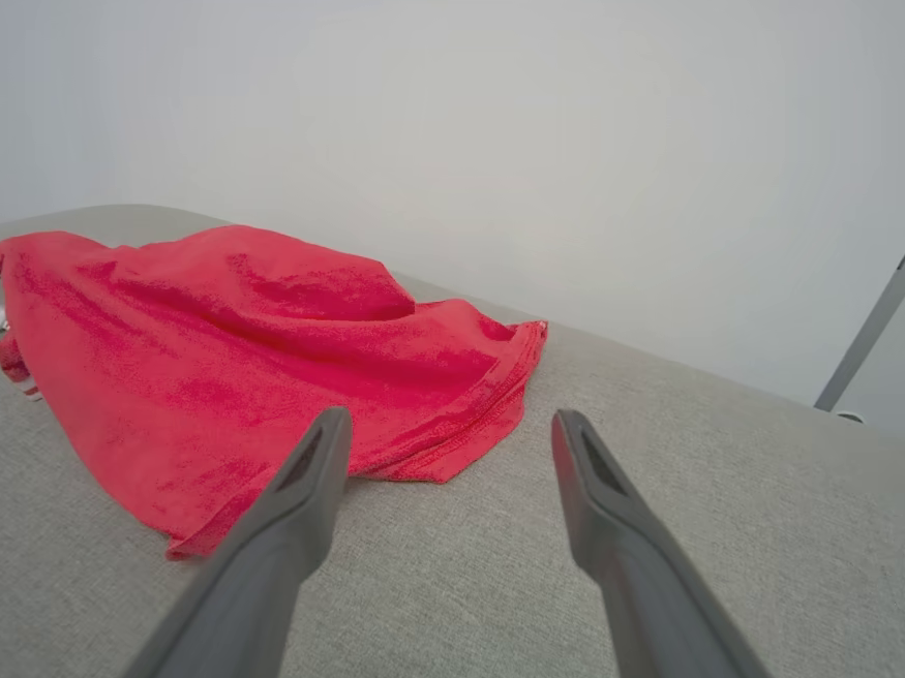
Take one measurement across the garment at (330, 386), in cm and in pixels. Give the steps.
Actual size ≈ 25.2 cm
Endpoints: (43, 397), (525, 379)
Size in the image = √((525 − 43)² + (397 − 379)²) = 482 px
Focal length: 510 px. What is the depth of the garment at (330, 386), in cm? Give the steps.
Depth = focal length × actual size ÷ size in the image = 510 × 25.2 ÷ 482 = 26.7 cm
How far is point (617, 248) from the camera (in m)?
0.611
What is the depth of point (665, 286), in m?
0.610
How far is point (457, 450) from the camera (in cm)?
27.1
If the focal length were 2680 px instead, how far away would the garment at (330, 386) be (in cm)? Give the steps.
Depth = focal length × actual size ÷ size in the image = 2680 × 25.2 ÷ 482 = 140.1 cm
